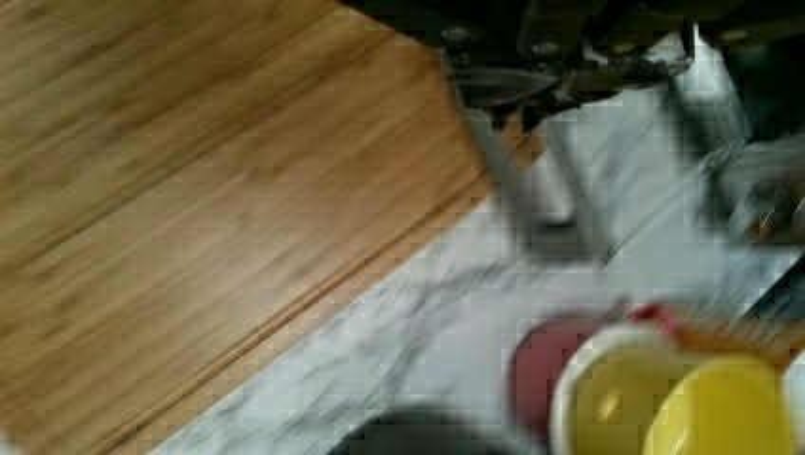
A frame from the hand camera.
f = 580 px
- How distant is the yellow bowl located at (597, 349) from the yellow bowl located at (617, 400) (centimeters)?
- 5.2 centimeters
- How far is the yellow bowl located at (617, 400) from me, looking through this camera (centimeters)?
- 33.9 centimeters
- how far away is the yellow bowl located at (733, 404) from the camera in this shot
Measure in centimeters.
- 35.5 centimeters
